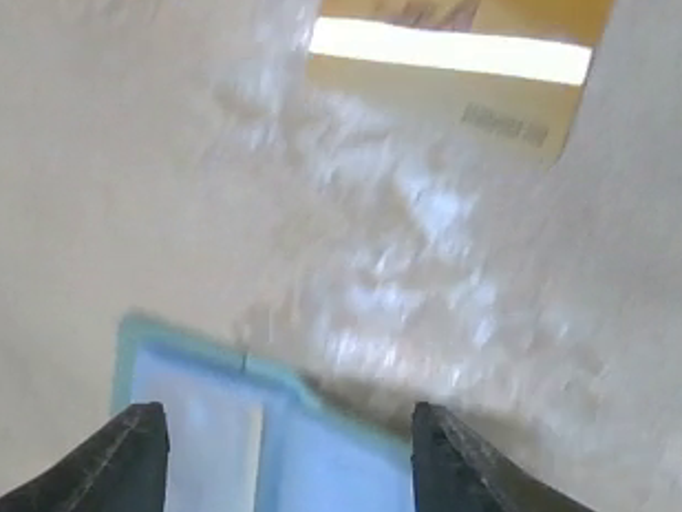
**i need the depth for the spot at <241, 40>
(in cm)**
approximately 28.7 cm

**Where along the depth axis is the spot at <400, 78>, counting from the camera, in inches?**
approximately 10.2 in

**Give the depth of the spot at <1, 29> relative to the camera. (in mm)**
approximately 346 mm

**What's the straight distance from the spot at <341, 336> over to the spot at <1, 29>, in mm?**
approximately 190 mm

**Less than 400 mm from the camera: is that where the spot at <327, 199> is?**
yep

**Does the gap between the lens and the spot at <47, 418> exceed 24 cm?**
yep

